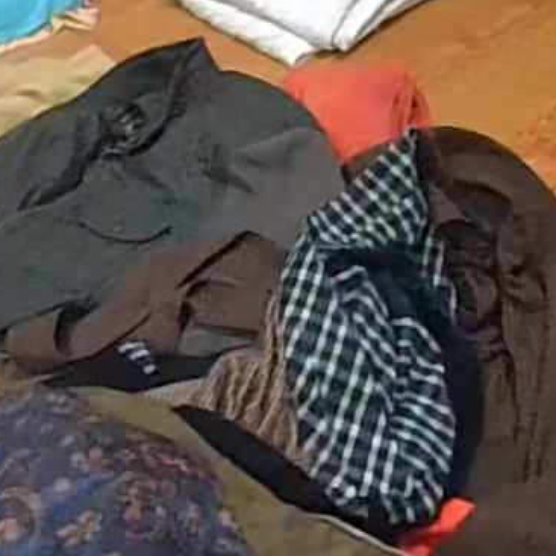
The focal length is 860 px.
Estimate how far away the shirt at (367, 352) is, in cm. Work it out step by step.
Edges: (405, 133), (402, 527)
Real span ~ 34.6 cm
Span in pixels = sqrt((405 - 402)**2 + (527 - 133)**2) = 394 px
Depth = focal length * real span / span in pixels = 860 * 34.6 / 394 = 75.5 cm
